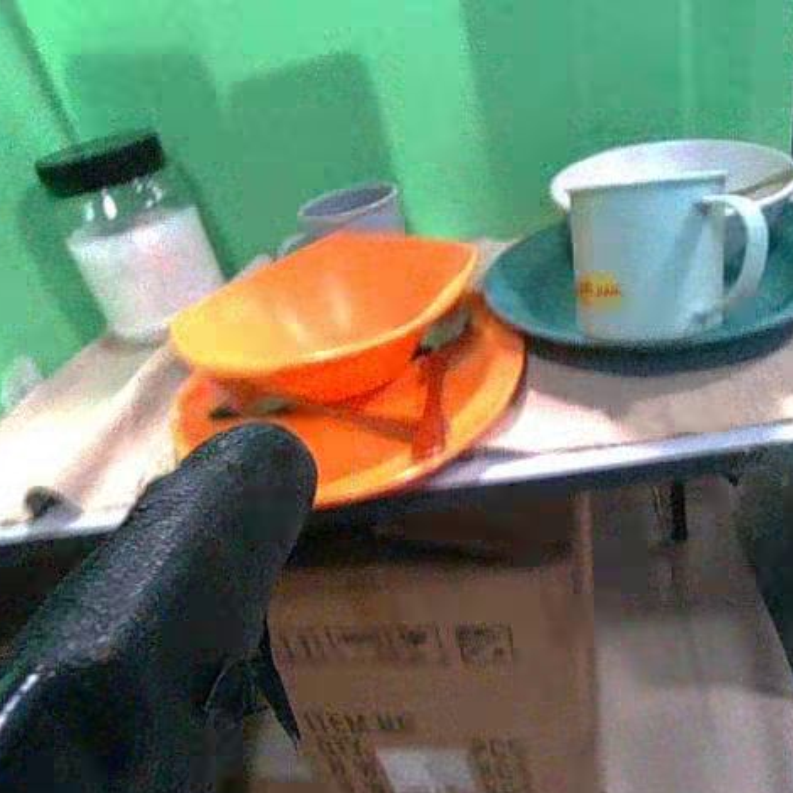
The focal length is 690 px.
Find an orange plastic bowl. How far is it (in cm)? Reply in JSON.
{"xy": [326, 324], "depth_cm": 45.7}
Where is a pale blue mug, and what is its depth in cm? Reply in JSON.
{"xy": [648, 237], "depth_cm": 31.8}
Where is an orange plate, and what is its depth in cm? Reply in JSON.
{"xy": [363, 463], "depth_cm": 34.4}
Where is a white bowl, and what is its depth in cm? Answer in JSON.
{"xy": [746, 161], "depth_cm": 45.6}
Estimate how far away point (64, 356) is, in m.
0.534
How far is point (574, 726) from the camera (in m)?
0.636
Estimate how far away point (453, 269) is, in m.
0.409
